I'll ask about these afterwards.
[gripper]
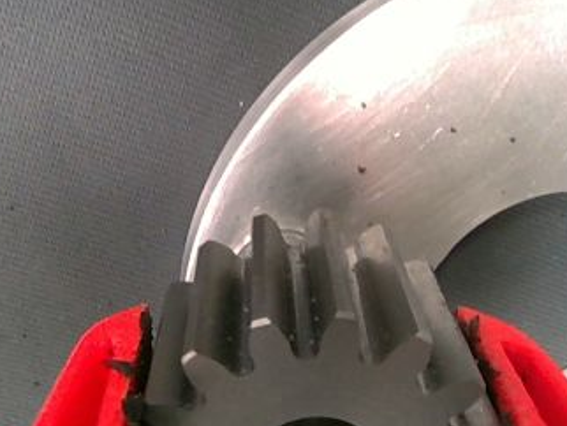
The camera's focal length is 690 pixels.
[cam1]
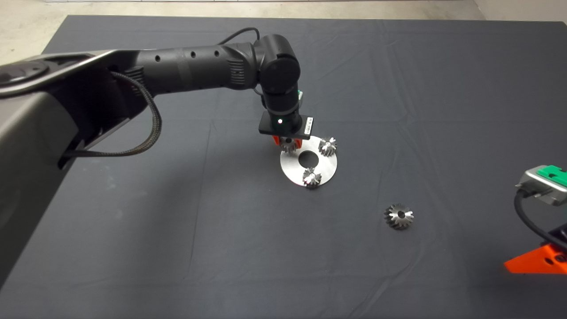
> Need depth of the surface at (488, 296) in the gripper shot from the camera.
14.3 cm
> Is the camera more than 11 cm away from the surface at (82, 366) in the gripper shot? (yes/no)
no
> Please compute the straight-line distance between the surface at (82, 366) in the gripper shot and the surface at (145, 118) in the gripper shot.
4.9 cm
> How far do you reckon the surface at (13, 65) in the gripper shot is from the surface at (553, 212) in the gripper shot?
10.3 cm
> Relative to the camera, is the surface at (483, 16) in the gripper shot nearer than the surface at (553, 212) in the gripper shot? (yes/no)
yes
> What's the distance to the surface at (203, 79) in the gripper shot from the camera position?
11.4 cm
